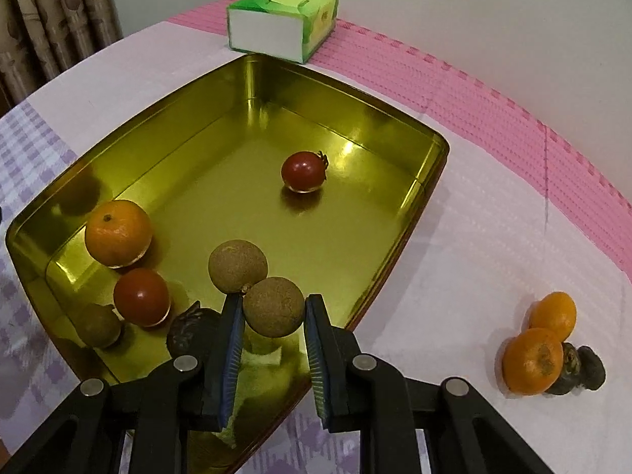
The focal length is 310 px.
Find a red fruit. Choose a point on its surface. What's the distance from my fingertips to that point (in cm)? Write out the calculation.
Where the fingertips would meet: at (276, 310), depth: about 12.9 cm
Red fruit: at (301, 171), depth: about 19.4 cm
Forward = object depth - fingertip depth = 19.4 - 12.9 = 6.5 cm
Right of the fingertips: about 1.6 cm
Down from the fingertips: about -7.0 cm
Total distance = sqrt(forward^2 + right^2 + down^2) = sqrt(6.5^2 + 1.6^2 + (-7.0)^2) = 9.7 cm
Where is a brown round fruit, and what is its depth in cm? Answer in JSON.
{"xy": [141, 294], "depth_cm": 14.4}
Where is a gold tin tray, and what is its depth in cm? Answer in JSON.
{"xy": [200, 159], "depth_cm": 22.8}
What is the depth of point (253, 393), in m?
0.142
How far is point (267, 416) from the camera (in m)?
0.136
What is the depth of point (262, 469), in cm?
12.0
